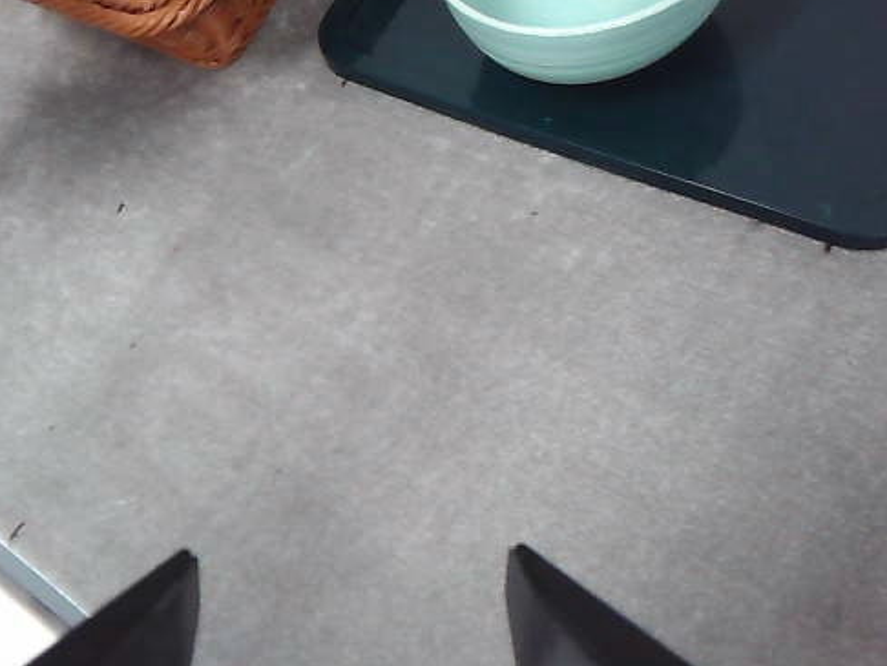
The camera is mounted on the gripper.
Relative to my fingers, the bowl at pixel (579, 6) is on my right.
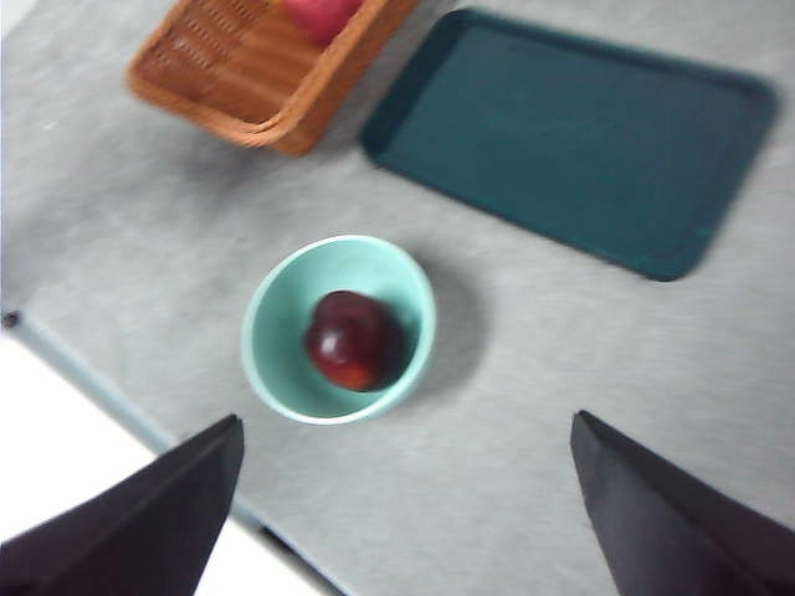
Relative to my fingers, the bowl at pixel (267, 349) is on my left.
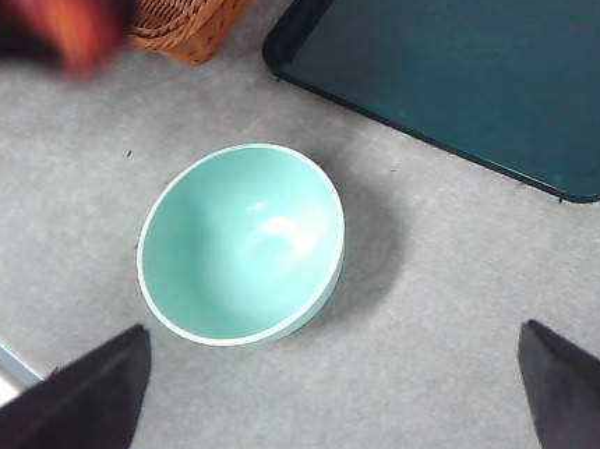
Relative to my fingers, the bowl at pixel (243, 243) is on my left.
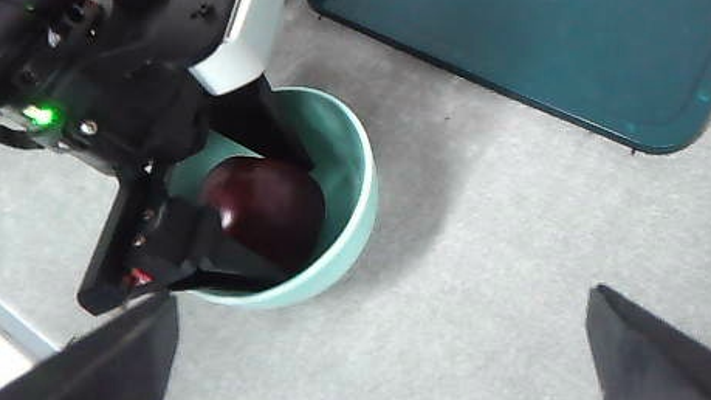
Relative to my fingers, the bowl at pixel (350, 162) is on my left.
